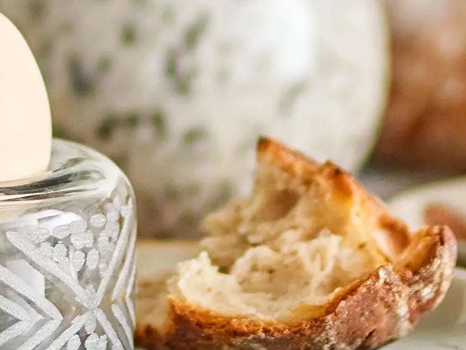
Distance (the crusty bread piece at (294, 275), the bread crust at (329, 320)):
31 millimeters
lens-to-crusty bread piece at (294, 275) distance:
497 millimeters
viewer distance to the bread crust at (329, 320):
467 millimeters
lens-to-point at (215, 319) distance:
475 millimeters
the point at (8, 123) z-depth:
472 millimeters
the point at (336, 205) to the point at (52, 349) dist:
81 millimeters
